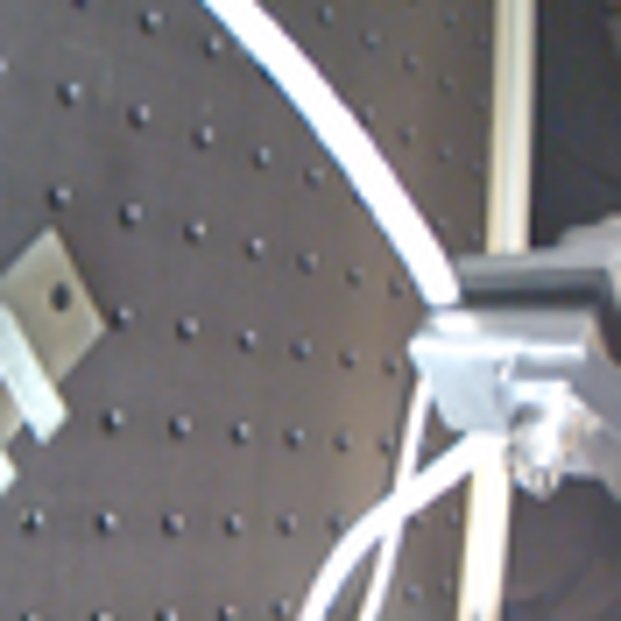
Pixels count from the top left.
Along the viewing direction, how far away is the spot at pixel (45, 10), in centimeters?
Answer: 21.0
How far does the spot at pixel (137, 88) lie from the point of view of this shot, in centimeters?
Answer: 23.0
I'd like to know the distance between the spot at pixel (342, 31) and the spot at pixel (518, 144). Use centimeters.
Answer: 11.8
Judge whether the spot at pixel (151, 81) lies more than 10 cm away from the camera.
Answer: Yes
